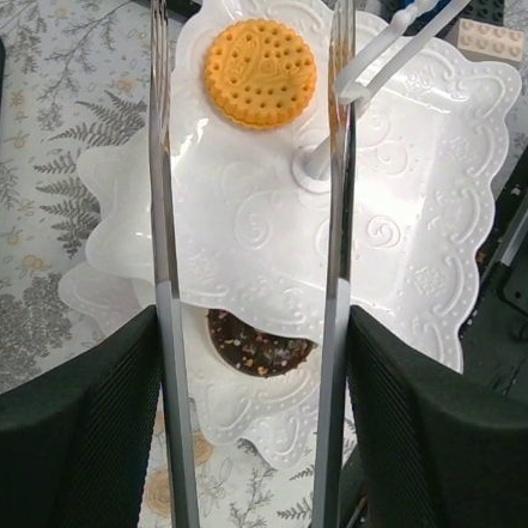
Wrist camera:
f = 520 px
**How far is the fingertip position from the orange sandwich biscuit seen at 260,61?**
11.8 centimeters.

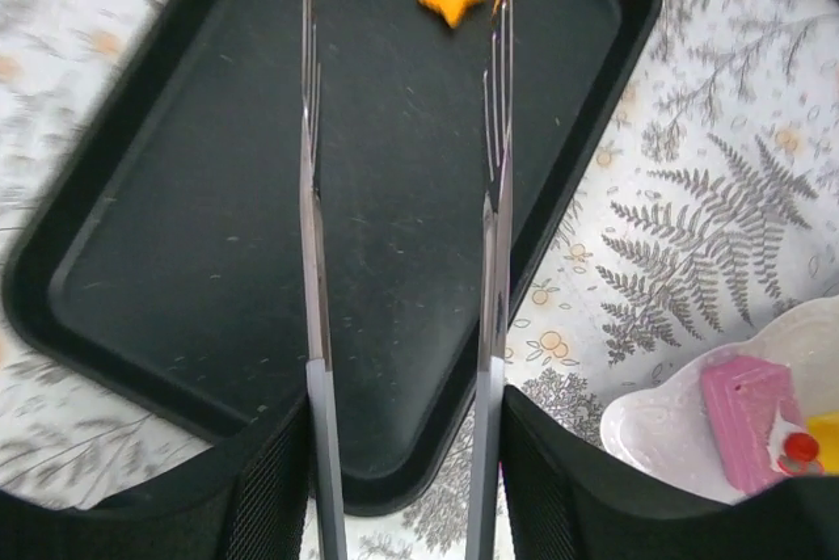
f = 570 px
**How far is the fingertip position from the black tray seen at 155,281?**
21.0 centimeters.

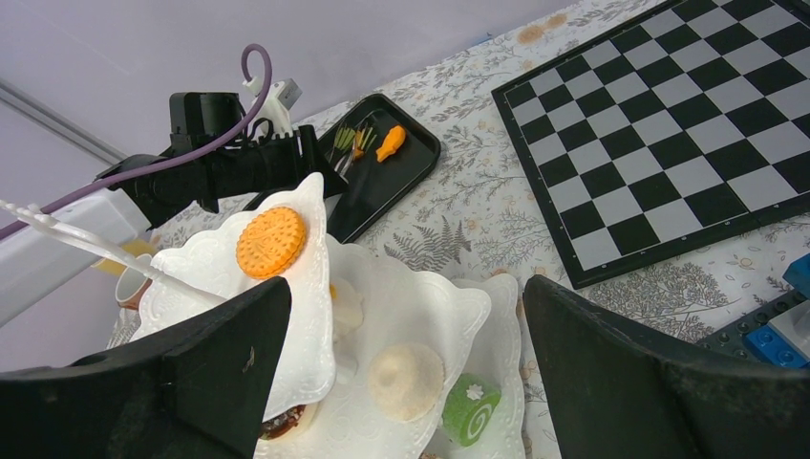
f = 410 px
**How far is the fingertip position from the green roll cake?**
25.0 centimeters.

